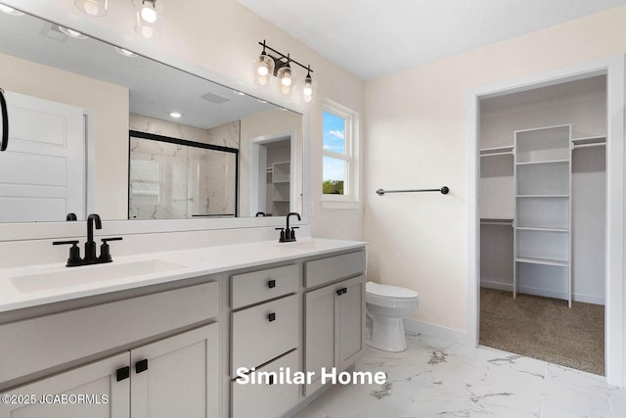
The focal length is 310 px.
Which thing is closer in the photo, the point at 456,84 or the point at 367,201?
the point at 456,84

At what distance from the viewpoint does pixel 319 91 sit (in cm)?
260

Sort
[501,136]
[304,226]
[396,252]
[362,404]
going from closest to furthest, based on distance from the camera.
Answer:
[362,404], [304,226], [396,252], [501,136]

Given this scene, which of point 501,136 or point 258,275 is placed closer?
point 258,275

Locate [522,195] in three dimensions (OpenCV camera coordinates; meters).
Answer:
(2.57, -0.17, 3.79)

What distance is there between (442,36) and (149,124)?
2.15 metres

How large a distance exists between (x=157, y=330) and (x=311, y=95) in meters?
1.91

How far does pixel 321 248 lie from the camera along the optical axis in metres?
1.84

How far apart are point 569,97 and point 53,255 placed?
4.84 meters

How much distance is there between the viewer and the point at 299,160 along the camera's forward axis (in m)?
2.39

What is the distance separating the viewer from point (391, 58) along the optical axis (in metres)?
2.68

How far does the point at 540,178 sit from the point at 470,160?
197 cm

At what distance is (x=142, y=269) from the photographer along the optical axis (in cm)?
137

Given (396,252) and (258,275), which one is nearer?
(258,275)

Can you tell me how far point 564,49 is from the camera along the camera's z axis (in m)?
2.16

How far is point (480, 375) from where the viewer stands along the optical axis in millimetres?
2086

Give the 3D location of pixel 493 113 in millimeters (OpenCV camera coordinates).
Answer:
(2360, -1253, 4051)

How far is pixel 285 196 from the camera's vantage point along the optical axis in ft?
7.49

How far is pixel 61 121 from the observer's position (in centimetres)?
129

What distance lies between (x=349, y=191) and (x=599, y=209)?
2.85 metres

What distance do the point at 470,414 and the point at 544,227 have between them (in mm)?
2965

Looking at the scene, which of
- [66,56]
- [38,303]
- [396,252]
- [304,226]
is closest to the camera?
[38,303]

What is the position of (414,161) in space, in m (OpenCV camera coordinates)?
(0.93, -0.44, 2.84)
